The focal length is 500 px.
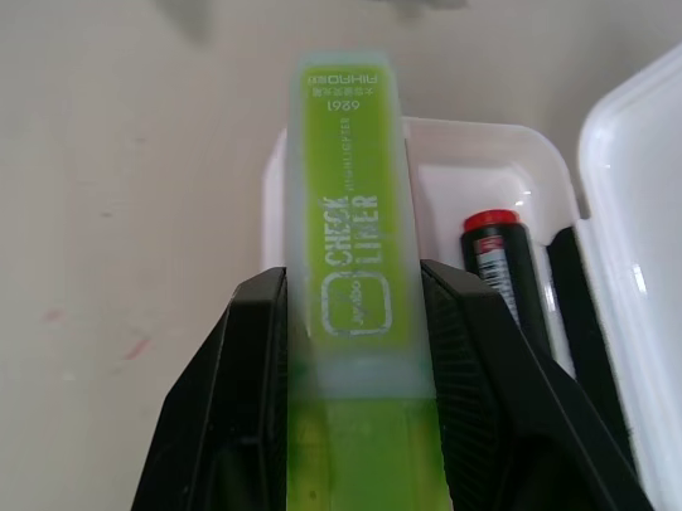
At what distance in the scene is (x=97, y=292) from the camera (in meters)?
0.13

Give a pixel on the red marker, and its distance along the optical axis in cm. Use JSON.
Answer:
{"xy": [497, 258], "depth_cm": 13.8}

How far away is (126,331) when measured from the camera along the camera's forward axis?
5.04 inches

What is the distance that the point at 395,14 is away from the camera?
0.616 feet

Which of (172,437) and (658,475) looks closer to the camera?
(172,437)

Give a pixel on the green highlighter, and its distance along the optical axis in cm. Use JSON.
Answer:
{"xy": [351, 315], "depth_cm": 8.7}

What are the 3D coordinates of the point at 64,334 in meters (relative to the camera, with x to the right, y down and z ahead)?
(-0.071, 0.020, 0.124)

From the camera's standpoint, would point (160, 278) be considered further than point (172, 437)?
Yes

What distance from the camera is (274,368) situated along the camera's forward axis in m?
0.07

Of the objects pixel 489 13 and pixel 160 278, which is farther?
pixel 489 13

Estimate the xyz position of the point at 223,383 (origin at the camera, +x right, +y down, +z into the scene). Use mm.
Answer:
(-15, 17, 65)

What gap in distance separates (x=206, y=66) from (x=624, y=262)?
14.2 centimetres

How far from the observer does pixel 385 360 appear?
84 mm

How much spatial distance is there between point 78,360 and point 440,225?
0.11m

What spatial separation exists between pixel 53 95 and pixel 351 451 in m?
0.14

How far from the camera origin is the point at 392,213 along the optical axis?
3.76 inches

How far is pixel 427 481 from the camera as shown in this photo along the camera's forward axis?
79mm

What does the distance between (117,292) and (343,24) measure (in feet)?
0.41

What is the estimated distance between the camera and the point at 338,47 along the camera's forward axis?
0.18 m
